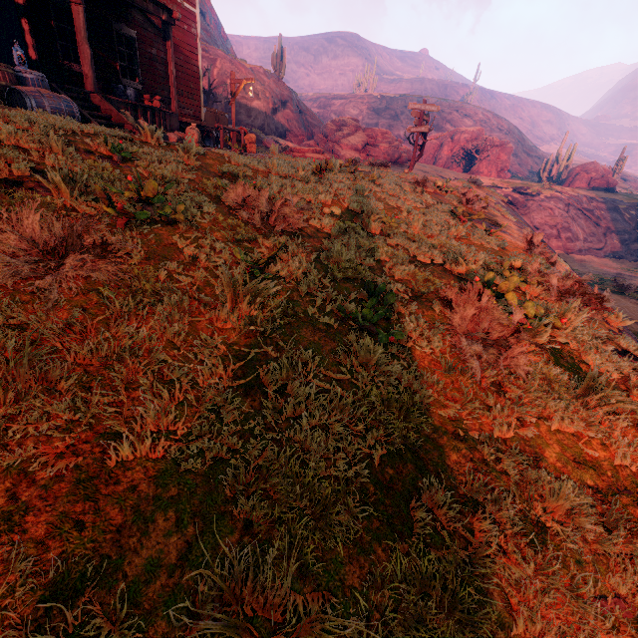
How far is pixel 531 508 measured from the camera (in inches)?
88.7

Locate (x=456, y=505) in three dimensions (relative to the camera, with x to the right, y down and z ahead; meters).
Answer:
(0.89, 1.21, 2.07)

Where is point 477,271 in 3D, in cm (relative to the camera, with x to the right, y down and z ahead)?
(282, -84, 569)

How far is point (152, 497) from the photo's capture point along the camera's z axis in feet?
5.64

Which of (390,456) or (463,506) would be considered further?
(390,456)

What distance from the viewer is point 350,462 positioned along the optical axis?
220cm

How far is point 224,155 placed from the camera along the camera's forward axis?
7836 millimetres

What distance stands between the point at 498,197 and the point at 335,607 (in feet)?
68.3

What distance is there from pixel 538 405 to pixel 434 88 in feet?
299

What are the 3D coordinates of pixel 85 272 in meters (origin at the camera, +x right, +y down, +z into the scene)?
(-1.95, -0.39, 2.66)

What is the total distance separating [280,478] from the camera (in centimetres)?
184

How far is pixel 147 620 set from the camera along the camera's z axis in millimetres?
1333

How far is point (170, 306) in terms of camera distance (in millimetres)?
2877

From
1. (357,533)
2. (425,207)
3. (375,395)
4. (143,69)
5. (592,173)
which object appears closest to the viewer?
(357,533)

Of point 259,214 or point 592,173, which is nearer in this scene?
point 259,214

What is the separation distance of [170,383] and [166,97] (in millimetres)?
15275

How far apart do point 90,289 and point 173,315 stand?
77 centimetres

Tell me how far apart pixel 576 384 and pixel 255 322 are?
12.1 feet

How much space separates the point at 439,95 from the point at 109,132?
287 feet

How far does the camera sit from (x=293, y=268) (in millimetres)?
3934

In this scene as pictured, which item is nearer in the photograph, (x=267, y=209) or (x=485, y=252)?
(x=267, y=209)

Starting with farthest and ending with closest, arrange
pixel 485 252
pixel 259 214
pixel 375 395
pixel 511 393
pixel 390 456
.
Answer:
pixel 485 252
pixel 259 214
pixel 511 393
pixel 375 395
pixel 390 456

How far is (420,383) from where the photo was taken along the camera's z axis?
3.04 m
